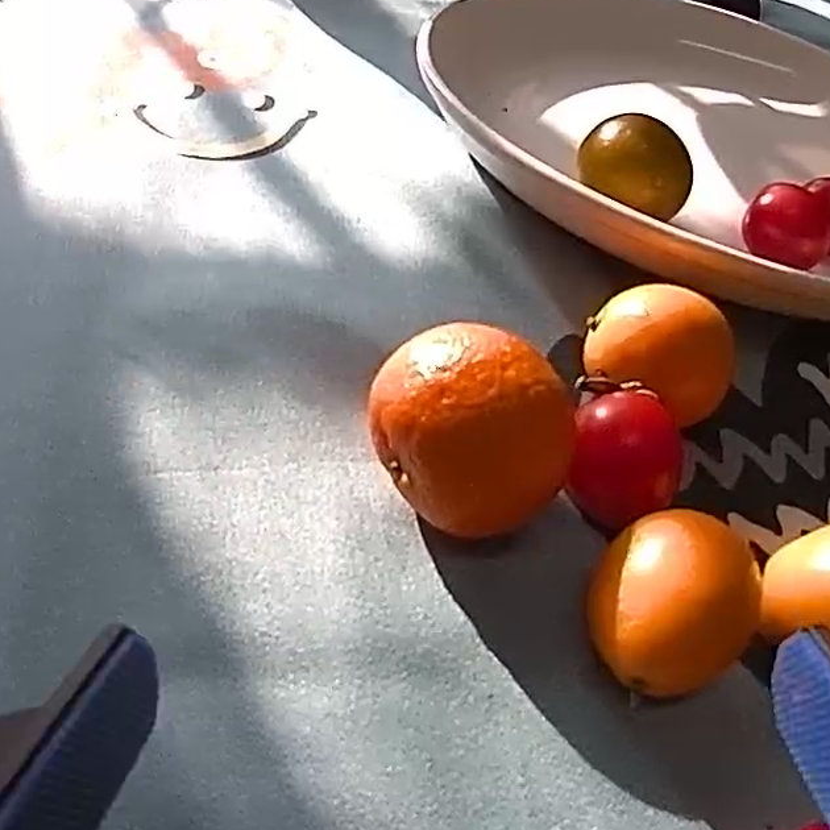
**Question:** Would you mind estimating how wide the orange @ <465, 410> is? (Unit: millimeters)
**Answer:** 41 mm

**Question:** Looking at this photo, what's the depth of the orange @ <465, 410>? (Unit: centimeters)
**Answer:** 15.9 cm

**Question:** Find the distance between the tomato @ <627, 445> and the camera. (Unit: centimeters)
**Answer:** 18.2 cm

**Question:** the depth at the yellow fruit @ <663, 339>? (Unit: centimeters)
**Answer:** 19.7 cm

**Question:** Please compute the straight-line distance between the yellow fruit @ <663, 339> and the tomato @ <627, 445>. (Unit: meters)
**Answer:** 0.032 m

